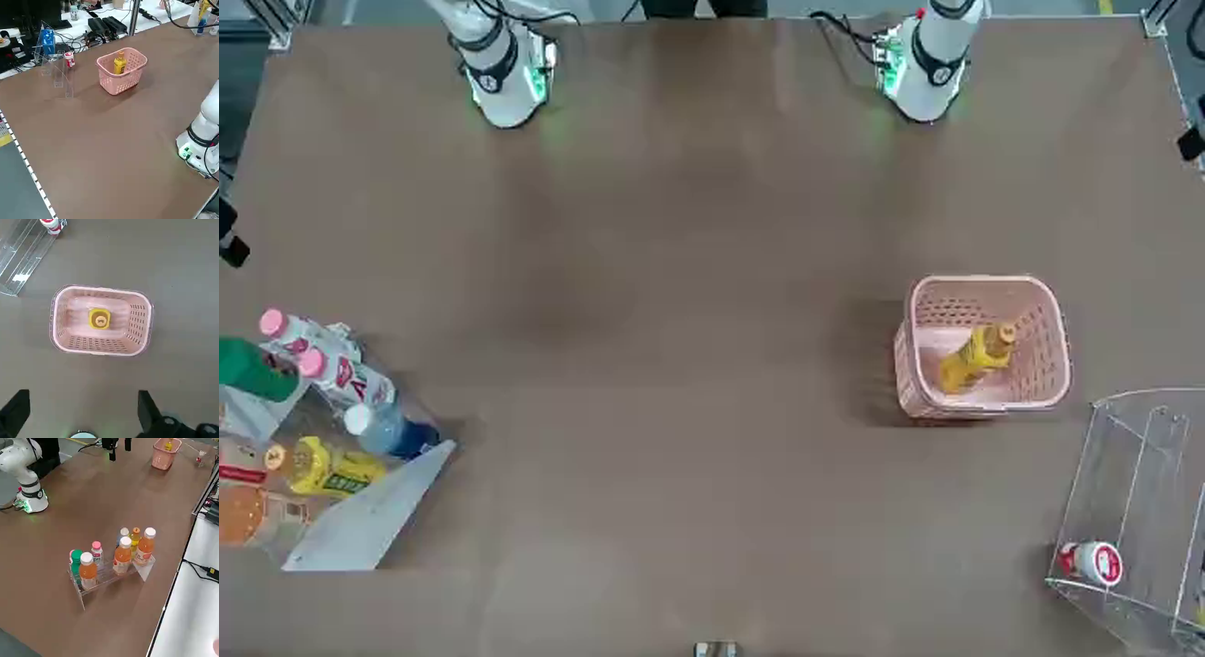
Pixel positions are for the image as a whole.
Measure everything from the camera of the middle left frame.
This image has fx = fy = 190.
What offset, measured in the gripper's frame, separates the fingertips from the yellow drink seen at 99,318?
[1] right by 1.6 cm, then down by 4.4 cm, then forward by 34.6 cm
[2] right by 1.6 cm, then up by 4.4 cm, then forward by 34.6 cm
2

